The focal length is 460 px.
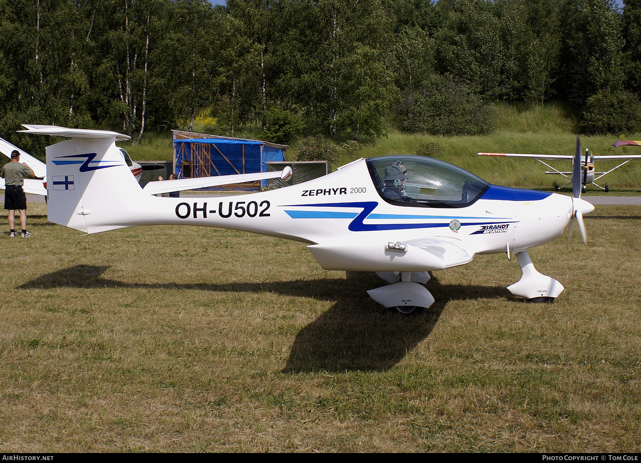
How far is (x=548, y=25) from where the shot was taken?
46656 mm

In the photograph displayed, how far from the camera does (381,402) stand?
370 cm

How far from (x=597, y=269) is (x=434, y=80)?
112 feet

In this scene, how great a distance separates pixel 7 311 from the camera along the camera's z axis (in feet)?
18.6

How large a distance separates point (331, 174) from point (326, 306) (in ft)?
5.79

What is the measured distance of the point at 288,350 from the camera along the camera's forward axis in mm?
4703

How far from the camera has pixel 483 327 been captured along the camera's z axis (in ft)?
17.2

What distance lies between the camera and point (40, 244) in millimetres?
9656

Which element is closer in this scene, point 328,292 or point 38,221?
point 328,292

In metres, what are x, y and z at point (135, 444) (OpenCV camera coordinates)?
(-1.28, 1.47, 3.15)

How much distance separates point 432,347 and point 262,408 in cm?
197

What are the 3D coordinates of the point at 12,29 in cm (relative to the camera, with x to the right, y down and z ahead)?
(-1790, -1173, 2647)

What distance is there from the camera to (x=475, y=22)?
146 ft

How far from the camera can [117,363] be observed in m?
4.36

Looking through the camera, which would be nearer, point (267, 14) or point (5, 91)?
point (5, 91)

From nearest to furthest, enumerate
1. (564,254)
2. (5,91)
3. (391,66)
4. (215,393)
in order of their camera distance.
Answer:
(215,393) → (564,254) → (5,91) → (391,66)

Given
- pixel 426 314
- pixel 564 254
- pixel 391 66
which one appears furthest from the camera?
pixel 391 66

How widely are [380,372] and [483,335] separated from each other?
4.93 ft

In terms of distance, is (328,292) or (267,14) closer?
(328,292)

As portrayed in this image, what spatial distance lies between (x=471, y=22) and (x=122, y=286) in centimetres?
4840

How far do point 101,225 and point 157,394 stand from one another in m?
3.38

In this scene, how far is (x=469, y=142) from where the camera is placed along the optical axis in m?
31.7

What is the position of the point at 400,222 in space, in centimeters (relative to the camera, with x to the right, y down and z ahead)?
(101, -11, 577)
